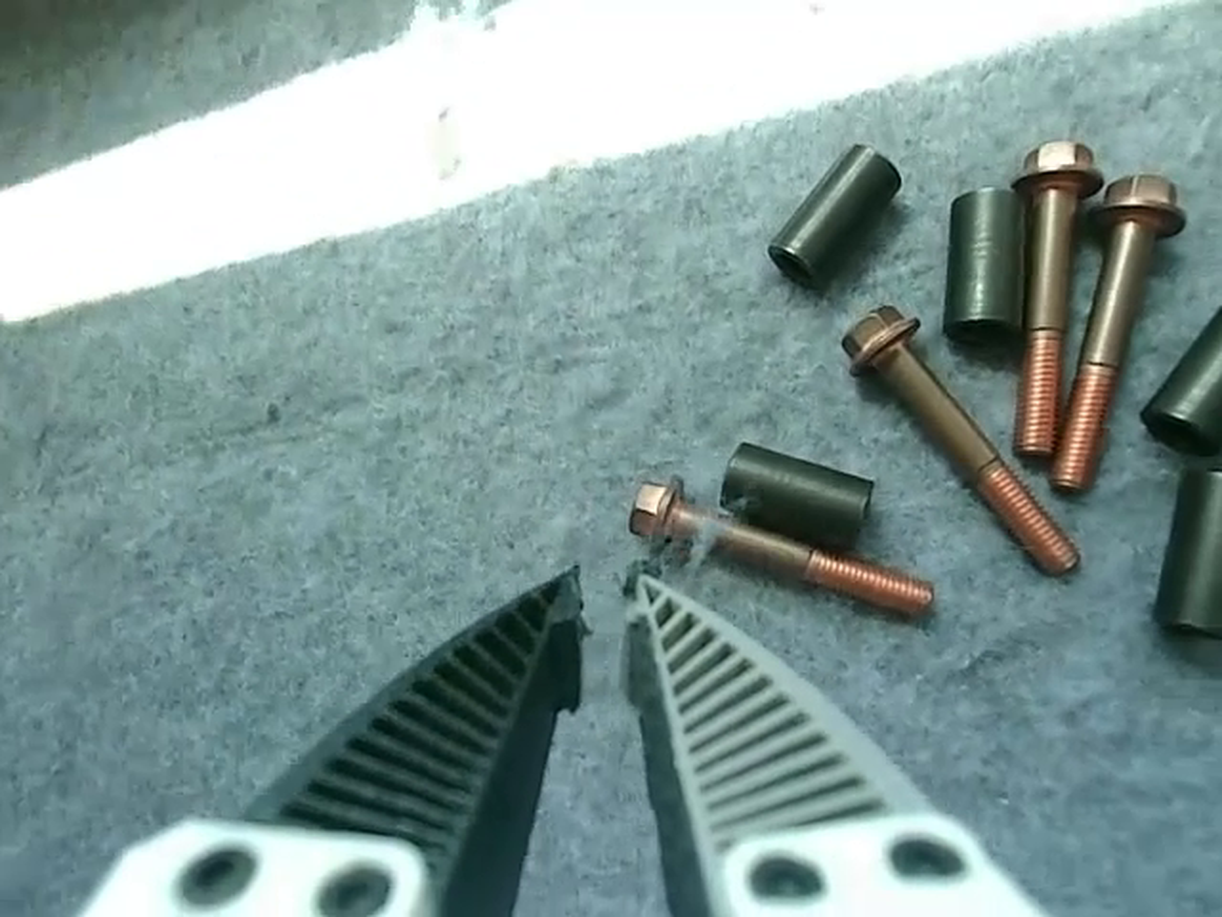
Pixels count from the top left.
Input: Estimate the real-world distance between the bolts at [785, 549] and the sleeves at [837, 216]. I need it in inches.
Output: approx. 3.3 inches
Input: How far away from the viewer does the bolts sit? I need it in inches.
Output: approx. 8.3 inches
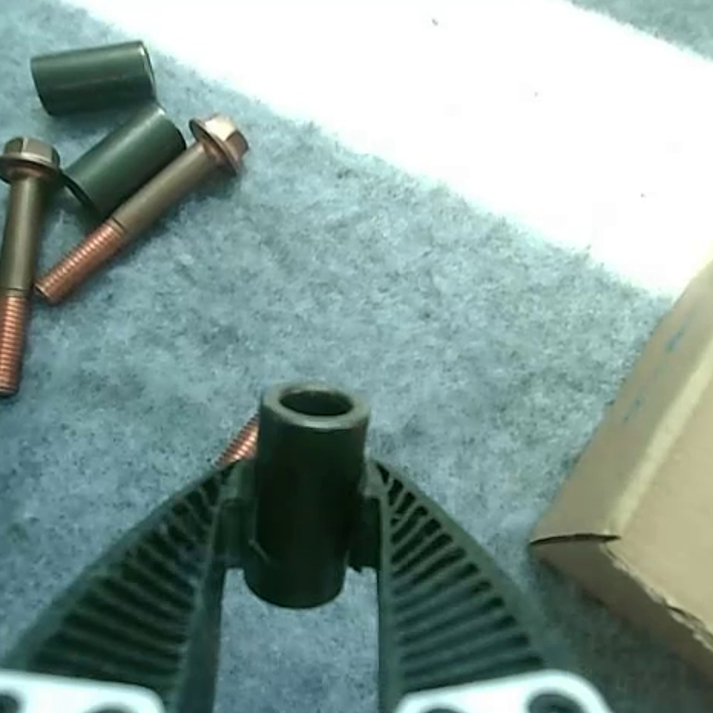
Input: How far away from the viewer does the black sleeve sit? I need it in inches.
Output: approx. 4.4 inches
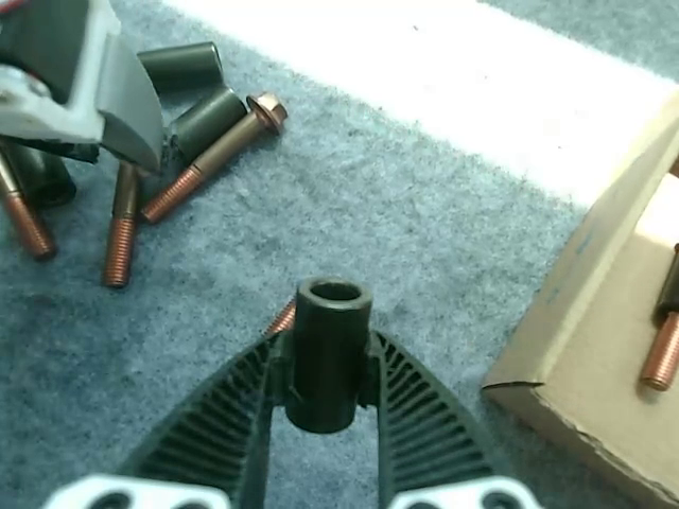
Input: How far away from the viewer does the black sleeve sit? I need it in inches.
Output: approx. 4.5 inches
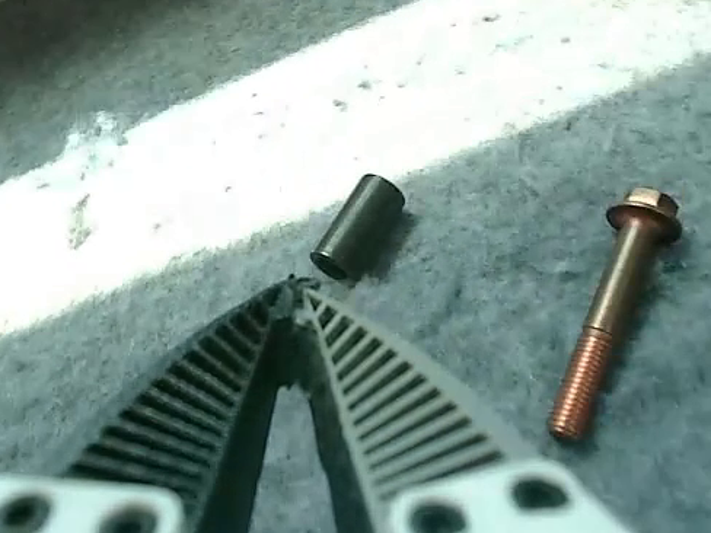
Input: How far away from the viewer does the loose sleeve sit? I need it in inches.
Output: approx. 8.4 inches
